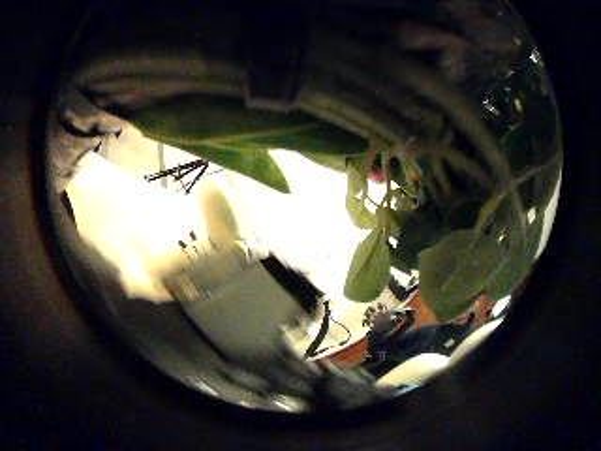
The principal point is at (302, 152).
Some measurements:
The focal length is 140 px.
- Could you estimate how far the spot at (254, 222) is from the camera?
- 1.28 m
